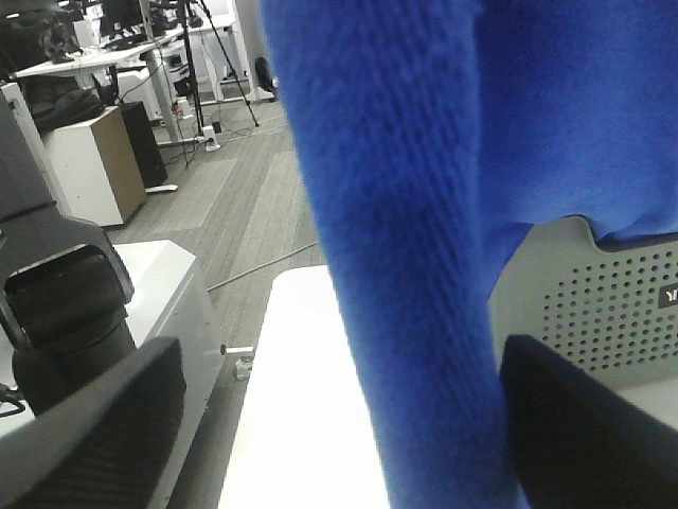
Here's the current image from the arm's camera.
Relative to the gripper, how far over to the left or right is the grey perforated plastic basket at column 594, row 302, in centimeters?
19.8 centimeters to the right
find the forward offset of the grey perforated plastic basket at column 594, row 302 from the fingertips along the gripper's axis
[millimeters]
about 253 millimeters
